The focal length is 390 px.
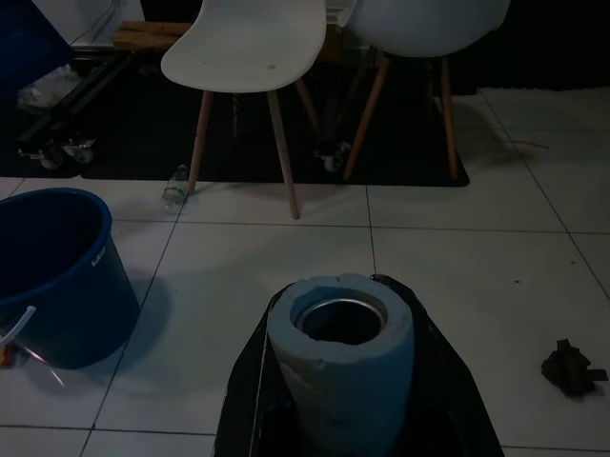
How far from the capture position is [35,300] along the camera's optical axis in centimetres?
66.4

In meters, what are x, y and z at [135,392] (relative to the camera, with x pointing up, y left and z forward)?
(-0.347, 0.350, 0.811)

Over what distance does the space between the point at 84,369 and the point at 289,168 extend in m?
0.690

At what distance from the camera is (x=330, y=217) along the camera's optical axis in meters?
1.159

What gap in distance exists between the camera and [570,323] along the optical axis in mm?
901

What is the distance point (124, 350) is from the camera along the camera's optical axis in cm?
87.4

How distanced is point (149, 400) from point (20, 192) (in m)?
0.894

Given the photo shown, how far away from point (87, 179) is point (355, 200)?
89.7cm

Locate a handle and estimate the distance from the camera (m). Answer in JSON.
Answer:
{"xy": [17, 327], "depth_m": 0.651}

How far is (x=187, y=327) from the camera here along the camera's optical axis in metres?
0.911

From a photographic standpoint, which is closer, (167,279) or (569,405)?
(569,405)

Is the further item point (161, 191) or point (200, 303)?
point (161, 191)

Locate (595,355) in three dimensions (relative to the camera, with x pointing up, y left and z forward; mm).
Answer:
(-282, -639, 850)

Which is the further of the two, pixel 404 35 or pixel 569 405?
pixel 404 35

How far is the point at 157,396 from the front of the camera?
807 millimetres

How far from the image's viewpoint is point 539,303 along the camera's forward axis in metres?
0.939

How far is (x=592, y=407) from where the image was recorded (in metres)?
0.782

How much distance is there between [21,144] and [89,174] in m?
0.206
